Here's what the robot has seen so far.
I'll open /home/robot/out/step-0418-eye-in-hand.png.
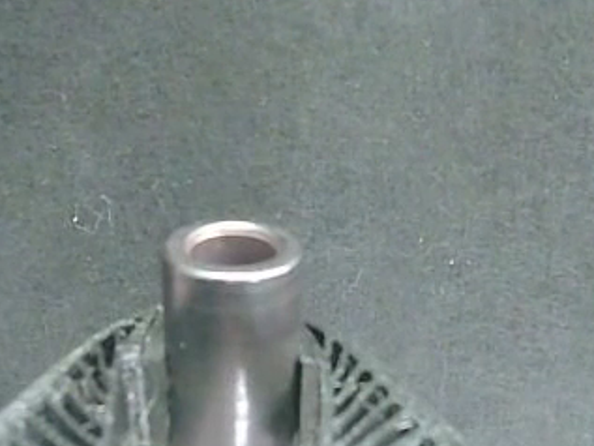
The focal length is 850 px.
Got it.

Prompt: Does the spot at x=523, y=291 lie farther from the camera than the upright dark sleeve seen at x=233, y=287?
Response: yes

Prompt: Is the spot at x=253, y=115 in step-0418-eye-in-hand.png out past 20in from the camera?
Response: no

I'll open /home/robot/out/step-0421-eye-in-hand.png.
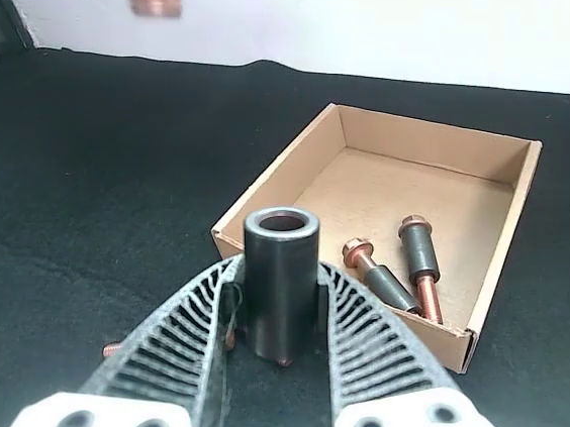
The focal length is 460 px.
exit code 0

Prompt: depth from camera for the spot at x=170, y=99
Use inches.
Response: Depth: 19.5in.

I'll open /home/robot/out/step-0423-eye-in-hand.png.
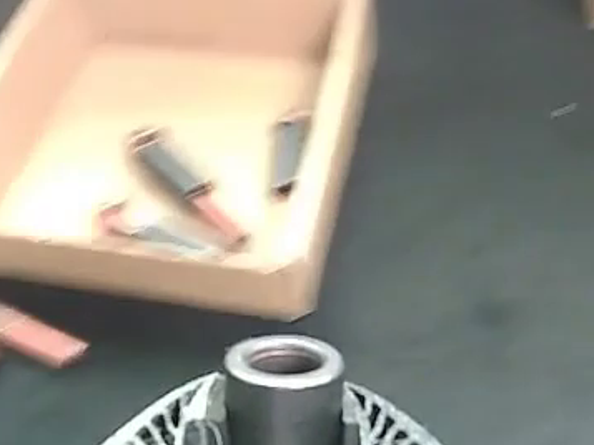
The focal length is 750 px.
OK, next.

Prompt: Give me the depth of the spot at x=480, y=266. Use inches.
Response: That's 12.1in.

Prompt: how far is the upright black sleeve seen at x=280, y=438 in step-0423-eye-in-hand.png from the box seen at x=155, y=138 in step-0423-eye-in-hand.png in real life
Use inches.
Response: About 9.9in, straight-line.

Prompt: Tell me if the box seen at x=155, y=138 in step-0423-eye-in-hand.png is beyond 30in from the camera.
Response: no

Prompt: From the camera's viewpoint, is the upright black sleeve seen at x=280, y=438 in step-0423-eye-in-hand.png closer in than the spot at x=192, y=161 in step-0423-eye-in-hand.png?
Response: yes

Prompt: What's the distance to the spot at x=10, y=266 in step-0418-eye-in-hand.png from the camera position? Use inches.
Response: That's 8.6in.

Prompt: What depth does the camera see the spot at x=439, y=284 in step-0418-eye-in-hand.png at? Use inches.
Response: Close to 9.6in.

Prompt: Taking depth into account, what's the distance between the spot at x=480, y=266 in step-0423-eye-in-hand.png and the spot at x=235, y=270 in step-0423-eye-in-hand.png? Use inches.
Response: My estimate is 4.1in.

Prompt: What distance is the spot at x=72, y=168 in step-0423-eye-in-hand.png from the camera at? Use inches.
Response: Roughly 13.9in from the viewpoint.

